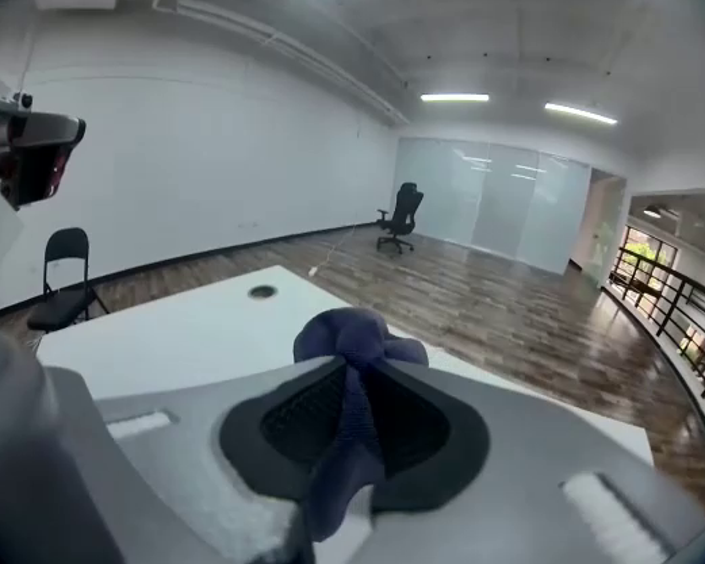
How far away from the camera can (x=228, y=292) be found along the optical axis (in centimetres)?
40.9

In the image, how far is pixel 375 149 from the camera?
12.219 ft

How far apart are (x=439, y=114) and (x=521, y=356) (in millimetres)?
4585

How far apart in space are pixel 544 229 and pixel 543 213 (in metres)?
0.304

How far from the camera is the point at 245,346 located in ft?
0.954

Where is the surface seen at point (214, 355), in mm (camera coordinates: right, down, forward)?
(-203, 111, 265)

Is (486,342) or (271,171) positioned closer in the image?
(486,342)

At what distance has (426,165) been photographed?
3803mm

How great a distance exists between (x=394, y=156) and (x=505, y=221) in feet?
9.239

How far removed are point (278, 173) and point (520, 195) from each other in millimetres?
4197

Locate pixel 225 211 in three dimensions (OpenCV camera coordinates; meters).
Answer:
(-1.591, -0.849, 2.212)

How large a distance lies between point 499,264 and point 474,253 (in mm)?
550

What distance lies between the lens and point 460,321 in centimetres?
159.5

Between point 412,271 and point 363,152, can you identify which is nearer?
point 412,271

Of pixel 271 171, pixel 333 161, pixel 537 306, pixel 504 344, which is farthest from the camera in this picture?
pixel 333 161

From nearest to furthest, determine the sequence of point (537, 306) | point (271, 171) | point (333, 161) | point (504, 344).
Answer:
1. point (504, 344)
2. point (537, 306)
3. point (271, 171)
4. point (333, 161)

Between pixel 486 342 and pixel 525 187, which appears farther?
pixel 525 187

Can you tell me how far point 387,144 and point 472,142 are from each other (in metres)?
1.821

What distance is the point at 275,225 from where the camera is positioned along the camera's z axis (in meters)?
2.830

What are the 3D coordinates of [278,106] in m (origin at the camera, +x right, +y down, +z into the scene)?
(-1.010, -2.304, 2.053)

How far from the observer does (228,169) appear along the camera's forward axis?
2014mm

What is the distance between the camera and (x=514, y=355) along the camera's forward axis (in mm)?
1221

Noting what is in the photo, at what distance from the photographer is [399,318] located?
63.05 inches
